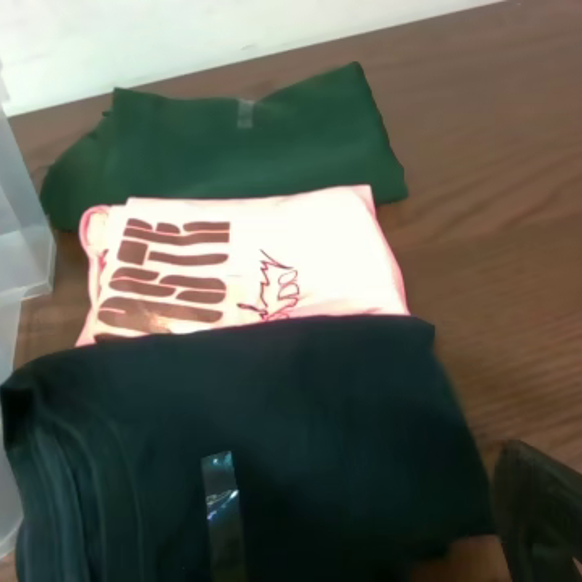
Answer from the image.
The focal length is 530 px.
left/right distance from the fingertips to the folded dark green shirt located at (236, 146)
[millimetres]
2 millimeters to the right
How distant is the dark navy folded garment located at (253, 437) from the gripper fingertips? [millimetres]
116 millimeters
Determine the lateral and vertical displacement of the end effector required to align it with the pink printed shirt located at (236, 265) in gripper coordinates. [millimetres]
2 millimeters to the right and 41 millimeters down
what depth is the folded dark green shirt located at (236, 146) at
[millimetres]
409 millimeters
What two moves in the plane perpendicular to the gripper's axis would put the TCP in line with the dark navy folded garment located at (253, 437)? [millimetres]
8 millimeters to the right and 69 millimeters down
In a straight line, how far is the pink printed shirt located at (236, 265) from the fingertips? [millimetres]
209 millimeters
